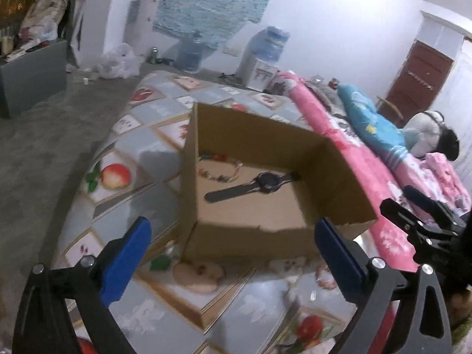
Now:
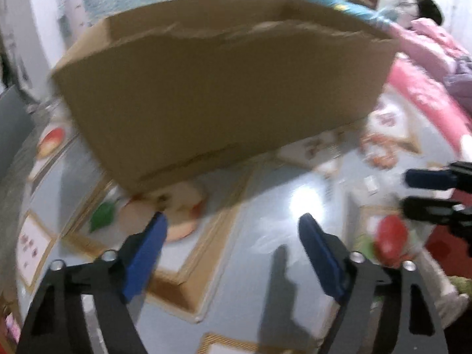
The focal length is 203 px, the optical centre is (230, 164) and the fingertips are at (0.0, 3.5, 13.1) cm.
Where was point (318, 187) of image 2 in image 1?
[281, 288]
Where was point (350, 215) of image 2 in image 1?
[292, 308]
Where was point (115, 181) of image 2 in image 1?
[174, 244]
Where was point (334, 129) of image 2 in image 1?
[307, 256]
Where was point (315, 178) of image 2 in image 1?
[283, 283]
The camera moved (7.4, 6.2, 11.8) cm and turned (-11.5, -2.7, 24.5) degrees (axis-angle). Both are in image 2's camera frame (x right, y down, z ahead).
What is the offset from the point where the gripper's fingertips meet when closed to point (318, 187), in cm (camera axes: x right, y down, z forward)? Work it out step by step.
Match in image 1: (281, 288)
Lens distortion: too large to triangulate
Estimated depth ≈ 15.1 cm
Right of the camera ≈ 7.0 cm
Down from the camera ≈ 1.9 cm
Offset = (right, down, depth) − fingertips = (7.0, 1.9, 15.1) − (0.0, 3.5, 13.1) = (7.0, -1.6, 2.0) cm
Would closing now pinch that exact spot? no
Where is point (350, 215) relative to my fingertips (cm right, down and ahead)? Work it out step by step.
Match in image 1: (292, 308)
Lens distortion: too large to triangulate
Estimated depth ≈ 13.4 cm
Right of the camera ≈ 9.4 cm
Down from the camera ≈ 4.0 cm
Offset = (right, down, depth) − fingertips = (9.4, 4.0, 13.4) − (0.0, 3.5, 13.1) = (9.4, 0.5, 0.3) cm
Would closing now pinch that exact spot? no
